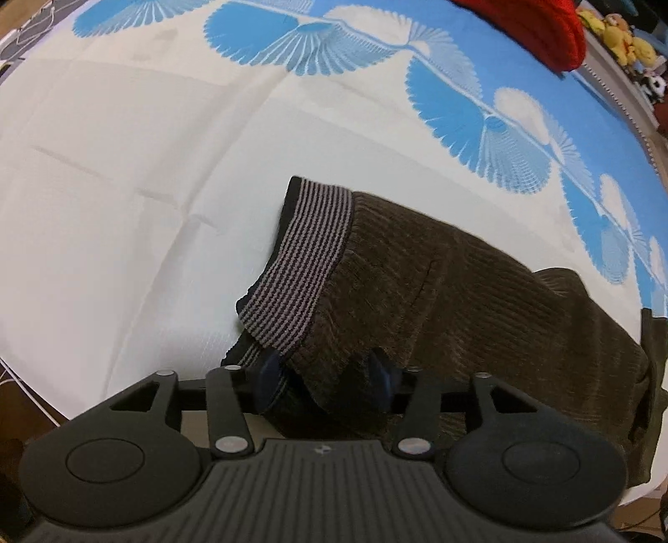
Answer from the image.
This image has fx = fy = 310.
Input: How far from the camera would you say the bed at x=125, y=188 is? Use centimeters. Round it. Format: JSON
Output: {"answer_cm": 23}
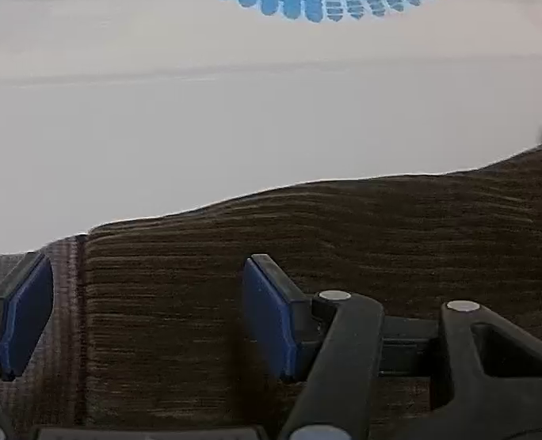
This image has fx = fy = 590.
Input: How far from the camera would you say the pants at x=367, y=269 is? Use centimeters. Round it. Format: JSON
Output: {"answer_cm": 26}
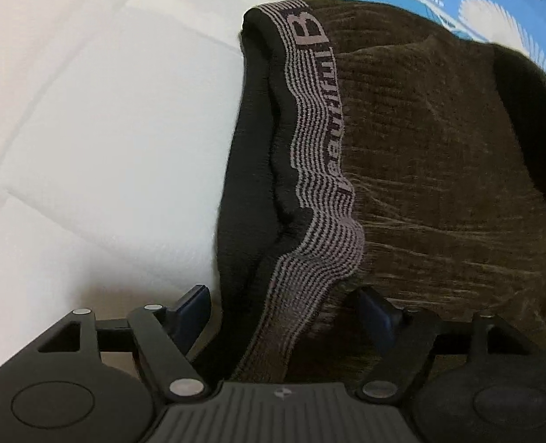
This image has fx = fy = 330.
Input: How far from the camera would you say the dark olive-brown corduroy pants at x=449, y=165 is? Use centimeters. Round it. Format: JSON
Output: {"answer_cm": 20}
